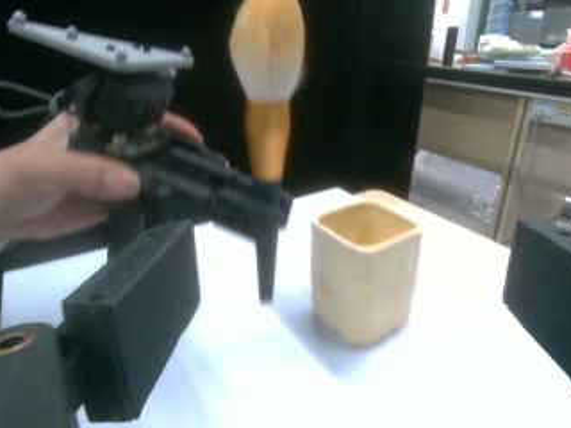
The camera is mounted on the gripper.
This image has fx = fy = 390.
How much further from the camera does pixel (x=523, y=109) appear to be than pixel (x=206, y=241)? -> 35.6 in
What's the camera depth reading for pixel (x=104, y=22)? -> 26.7 in
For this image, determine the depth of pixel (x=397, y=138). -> 46.2 in
